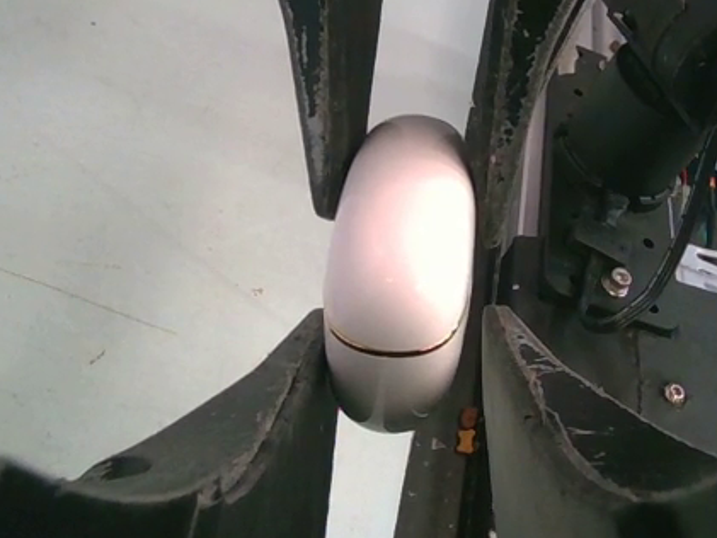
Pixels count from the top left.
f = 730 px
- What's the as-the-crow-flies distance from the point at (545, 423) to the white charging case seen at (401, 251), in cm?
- Estimated: 3.4 centimetres.
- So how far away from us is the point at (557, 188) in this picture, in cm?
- 35.7 centimetres or so.
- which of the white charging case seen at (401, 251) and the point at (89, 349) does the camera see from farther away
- I think the point at (89, 349).
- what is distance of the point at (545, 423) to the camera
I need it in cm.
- It's 8.7 centimetres away.
